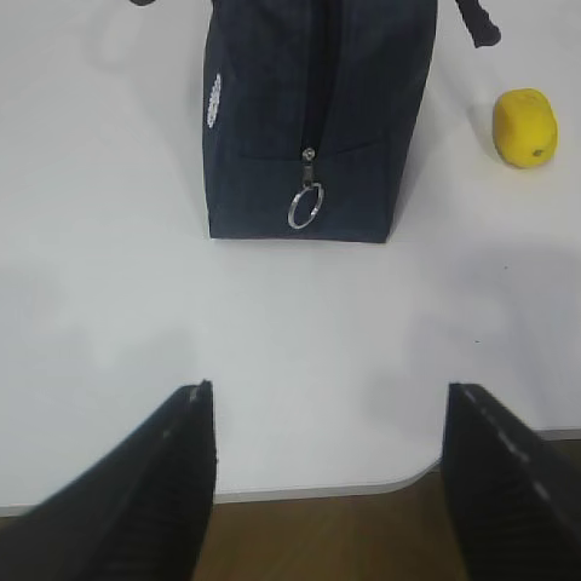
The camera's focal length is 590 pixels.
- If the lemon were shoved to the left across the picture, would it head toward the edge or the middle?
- The middle.
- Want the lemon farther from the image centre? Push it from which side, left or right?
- Left.
